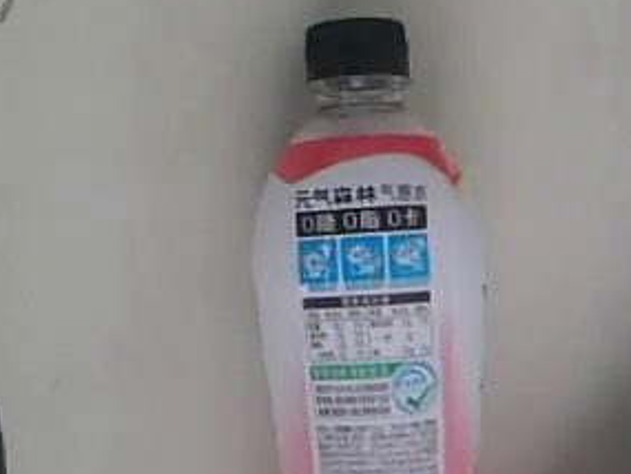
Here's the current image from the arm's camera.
How far back from the lens is pixel 242,326? Answer in centimeters.
Answer:
34.9
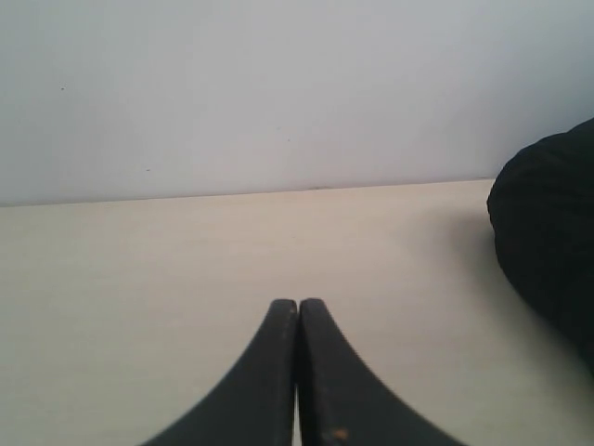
How far back from the lens is pixel 231,27? Answer in centimeters.
Answer:
59.2
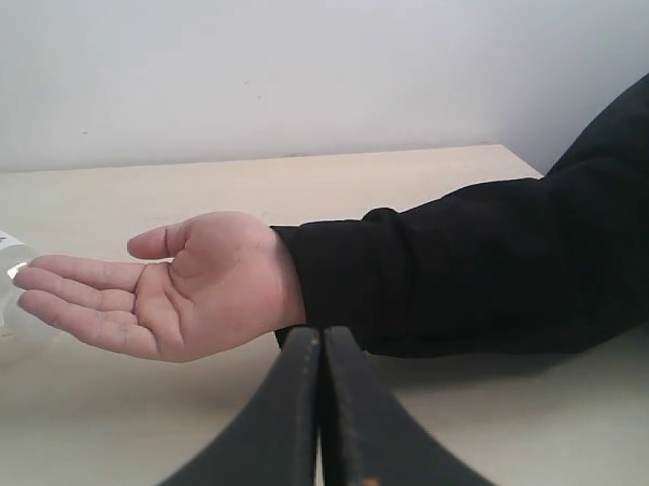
How far back from the lens is pixel 248,455? Answer in centimeters.
Answer:
7.1
